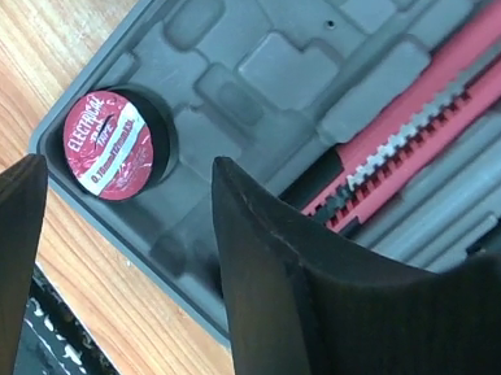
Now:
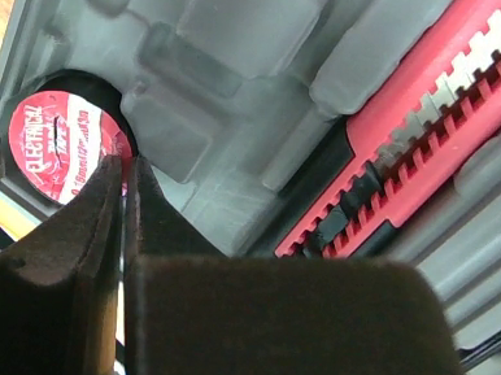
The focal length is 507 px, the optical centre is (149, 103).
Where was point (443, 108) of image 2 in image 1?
[396, 147]
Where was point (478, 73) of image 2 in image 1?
[419, 127]
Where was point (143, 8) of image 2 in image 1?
[207, 50]
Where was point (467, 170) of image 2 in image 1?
[409, 186]
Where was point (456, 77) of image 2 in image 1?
[409, 126]
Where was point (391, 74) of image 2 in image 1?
[370, 121]
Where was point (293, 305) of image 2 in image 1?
on the gripper
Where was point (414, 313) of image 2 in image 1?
on the gripper
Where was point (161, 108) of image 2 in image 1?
[205, 120]
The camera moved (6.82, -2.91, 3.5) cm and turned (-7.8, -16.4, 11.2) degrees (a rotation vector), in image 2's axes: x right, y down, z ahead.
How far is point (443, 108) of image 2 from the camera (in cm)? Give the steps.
Match in image 1: (396, 147)
Lens distortion: small
With the camera's turn undone = (396, 147) rotated by (7.8, 16.4, -11.2) degrees = (610, 4)
Parallax in x = 610 − 443 = 167 px
Pixels from centre = 610 − 149 = 461 px
Depth = (focal length × move right − pixels from centre × move ahead) ÷ parallax = (507 × 6.82 − 461 × 3.5) ÷ 167 = (3457.74 − 1613.5) ÷ 167 = 1844.24 ÷ 167 = 11.0 cm
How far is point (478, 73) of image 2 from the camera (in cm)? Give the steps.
Match in image 1: (419, 127)
Lens distortion: small
With the camera's turn undone = (419, 127) rotated by (7.8, 16.4, -11.2) degrees = (642, -28)
Parallax in x = 642 − 478 = 164 px
Pixels from centre = 642 − 149 = 493 px
Depth = (focal length × move right − pixels from centre × move ahead) ÷ parallax = (507 × 6.82 − 493 × 3.5) ÷ 164 = (3457.74 − 1725.5) ÷ 164 = 1732.24 ÷ 164 = 10.6 cm
